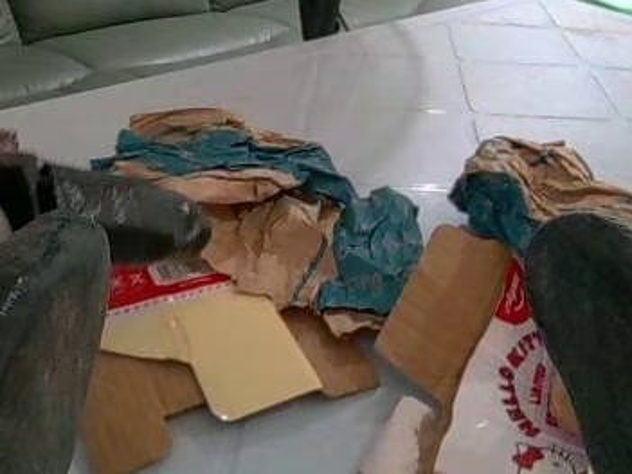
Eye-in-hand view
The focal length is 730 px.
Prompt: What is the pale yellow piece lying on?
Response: The pale yellow piece is lying on top of brown cardboard.

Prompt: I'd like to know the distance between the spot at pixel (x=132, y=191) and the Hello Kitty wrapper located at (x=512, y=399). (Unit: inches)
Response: 5.9

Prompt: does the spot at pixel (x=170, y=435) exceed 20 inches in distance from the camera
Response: no

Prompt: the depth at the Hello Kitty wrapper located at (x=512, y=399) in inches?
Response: 10.5

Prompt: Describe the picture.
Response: Dark gripper fingers frame a pile of crumpled brown and teal paper, cardboard pieces and a Hello Kitty wrapper on a shiny white surface, with a pale green sofa behind.

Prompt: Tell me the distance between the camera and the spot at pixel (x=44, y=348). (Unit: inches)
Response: 2.8

